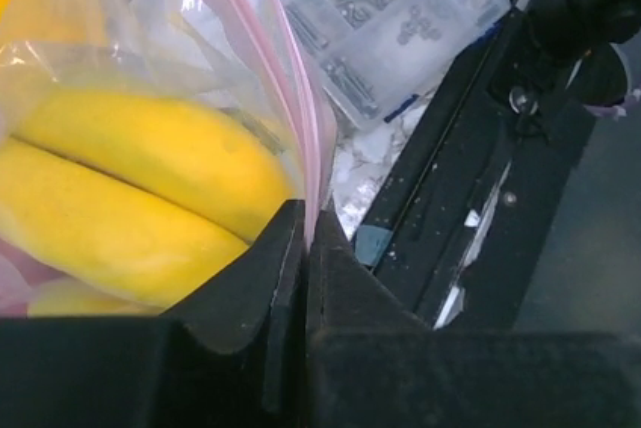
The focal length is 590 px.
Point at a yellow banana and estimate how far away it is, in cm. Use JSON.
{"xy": [135, 245], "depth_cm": 14.3}
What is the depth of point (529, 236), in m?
0.52
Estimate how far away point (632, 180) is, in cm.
57.5
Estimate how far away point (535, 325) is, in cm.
49.2
